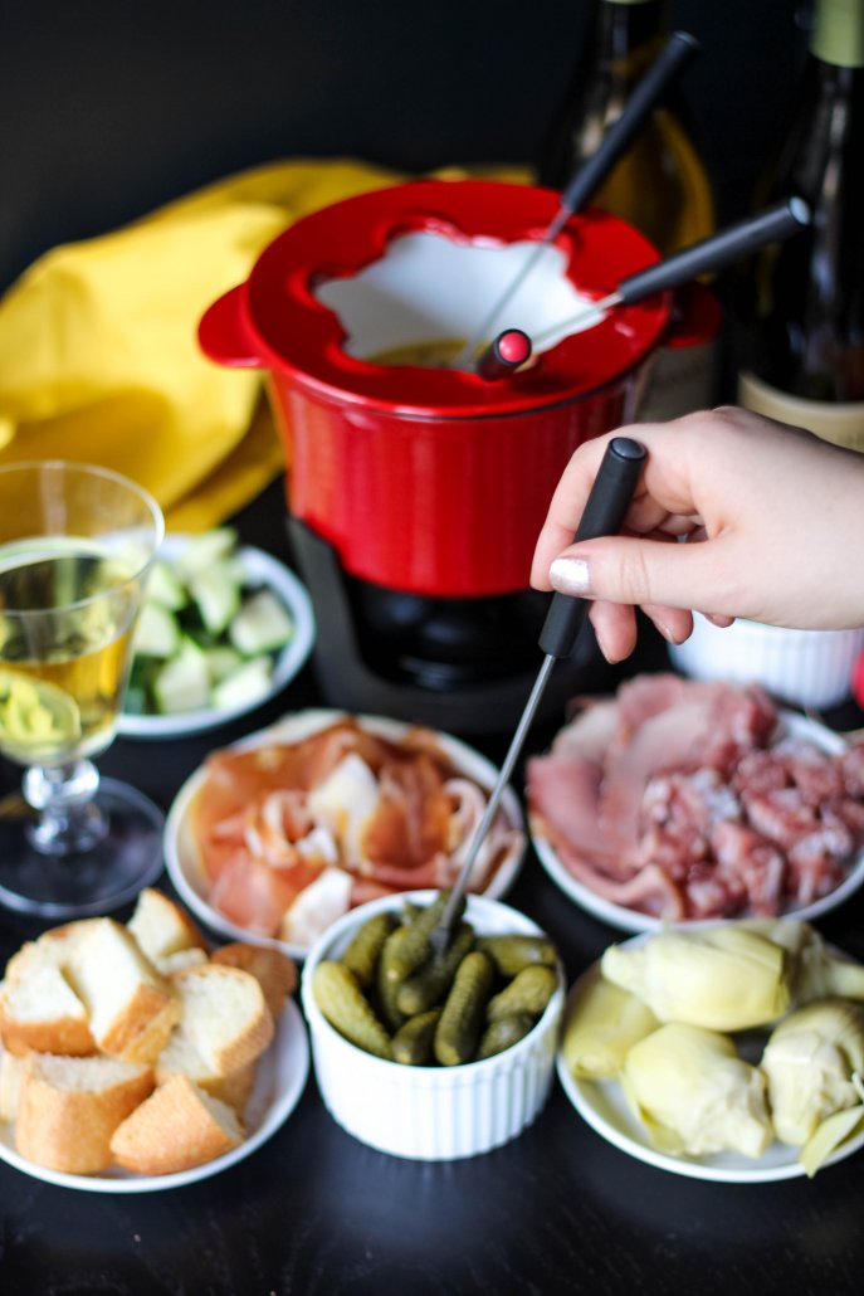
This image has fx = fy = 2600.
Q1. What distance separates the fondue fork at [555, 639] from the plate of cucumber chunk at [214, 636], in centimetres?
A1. Straight line: 28.8 cm.

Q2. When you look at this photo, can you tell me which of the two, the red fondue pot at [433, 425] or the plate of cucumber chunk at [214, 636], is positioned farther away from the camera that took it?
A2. The plate of cucumber chunk, by depth.

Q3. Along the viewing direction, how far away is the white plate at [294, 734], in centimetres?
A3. I'd say 111.7 cm.

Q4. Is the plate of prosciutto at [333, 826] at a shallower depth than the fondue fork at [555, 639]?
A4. no

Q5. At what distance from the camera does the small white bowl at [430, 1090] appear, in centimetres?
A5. Looks like 94.6 cm.

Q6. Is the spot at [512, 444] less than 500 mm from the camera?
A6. no

